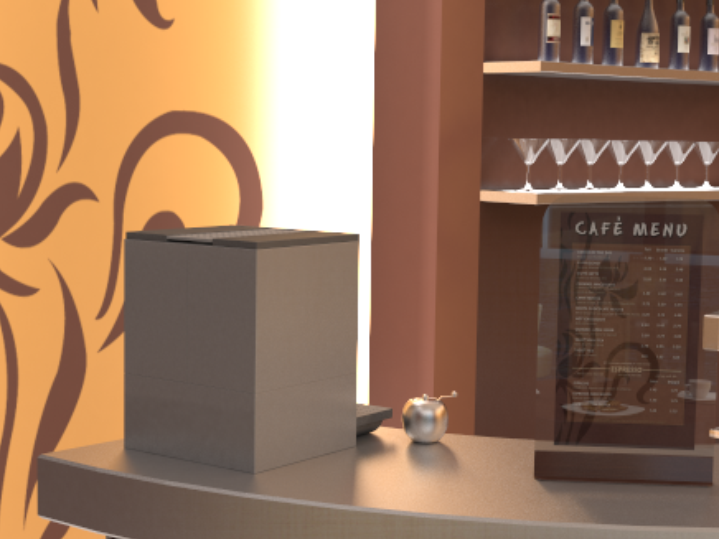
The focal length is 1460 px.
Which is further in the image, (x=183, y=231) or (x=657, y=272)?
(x=183, y=231)

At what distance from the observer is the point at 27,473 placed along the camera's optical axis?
4.47 meters

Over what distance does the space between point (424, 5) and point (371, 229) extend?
37.7 inches

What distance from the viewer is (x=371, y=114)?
558cm

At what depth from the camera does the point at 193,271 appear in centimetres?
218

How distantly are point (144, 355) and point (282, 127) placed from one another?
9.93 feet

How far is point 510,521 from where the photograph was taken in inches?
74.9

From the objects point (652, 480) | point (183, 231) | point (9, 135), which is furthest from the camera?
point (9, 135)

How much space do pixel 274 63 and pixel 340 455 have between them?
121 inches

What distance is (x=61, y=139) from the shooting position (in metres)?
4.47

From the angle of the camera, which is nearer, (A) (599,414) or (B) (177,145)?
(A) (599,414)

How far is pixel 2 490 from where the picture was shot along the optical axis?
14.5 feet

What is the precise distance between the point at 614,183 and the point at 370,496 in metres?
3.46

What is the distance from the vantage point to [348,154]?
5.49 meters

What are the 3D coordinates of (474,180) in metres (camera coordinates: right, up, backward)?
(0.38, 0.30, -4.88)

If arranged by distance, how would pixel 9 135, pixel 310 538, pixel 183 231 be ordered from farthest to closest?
pixel 9 135, pixel 183 231, pixel 310 538

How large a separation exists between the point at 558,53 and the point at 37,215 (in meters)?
1.76

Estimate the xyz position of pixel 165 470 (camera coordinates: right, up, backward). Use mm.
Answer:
(-284, -295, -2147)

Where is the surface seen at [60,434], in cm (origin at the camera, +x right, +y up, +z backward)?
(-93, -51, -455)

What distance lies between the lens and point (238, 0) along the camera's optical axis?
5.00 metres

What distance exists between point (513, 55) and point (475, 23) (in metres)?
0.18

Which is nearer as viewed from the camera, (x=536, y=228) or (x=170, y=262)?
(x=170, y=262)

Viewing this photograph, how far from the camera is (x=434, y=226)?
5.96 m
